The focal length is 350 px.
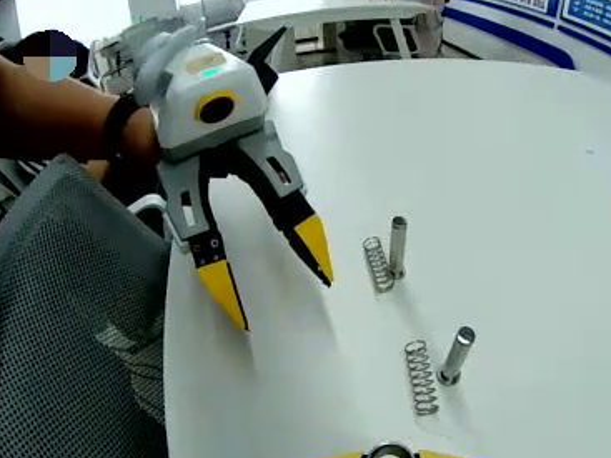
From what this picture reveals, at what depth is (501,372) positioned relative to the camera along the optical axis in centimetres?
20.6

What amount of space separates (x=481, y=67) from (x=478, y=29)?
3.118 metres

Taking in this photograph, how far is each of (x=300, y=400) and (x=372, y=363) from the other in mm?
58

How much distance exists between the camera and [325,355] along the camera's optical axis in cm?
24.4

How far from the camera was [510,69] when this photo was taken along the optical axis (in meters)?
0.726

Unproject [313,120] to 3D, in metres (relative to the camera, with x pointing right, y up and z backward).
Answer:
(0.007, 0.169, -0.535)

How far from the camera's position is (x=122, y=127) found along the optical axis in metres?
0.269

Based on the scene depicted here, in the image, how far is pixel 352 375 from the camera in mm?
229

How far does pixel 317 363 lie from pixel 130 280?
0.674ft

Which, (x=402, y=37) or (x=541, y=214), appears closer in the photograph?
(x=541, y=214)

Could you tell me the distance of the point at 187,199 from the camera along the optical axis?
237mm

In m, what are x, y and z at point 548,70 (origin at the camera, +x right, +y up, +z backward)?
(0.639, 0.491, -0.753)

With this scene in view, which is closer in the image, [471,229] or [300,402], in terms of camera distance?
[300,402]

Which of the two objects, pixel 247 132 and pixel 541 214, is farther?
pixel 541 214

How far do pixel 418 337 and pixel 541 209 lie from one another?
224 millimetres

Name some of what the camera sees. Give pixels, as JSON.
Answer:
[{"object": "grey mesh chair", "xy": [55, 410]}]

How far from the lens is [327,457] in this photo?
18.9 centimetres

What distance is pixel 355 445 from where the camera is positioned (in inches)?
7.54
